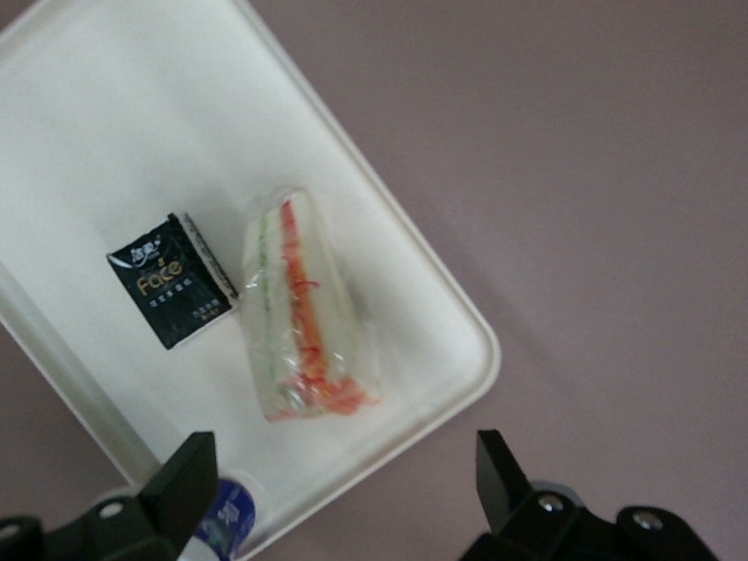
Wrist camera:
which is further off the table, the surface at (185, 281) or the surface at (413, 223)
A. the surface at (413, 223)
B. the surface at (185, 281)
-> B.
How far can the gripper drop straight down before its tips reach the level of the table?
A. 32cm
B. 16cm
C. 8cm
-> B.
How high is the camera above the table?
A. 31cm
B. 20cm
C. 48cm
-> A.
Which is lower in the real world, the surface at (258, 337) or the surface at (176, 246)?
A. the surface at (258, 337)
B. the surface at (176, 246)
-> B.
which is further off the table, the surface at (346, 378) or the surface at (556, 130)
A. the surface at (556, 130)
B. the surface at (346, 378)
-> B.
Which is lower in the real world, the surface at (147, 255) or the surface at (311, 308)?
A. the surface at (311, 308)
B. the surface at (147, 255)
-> B.
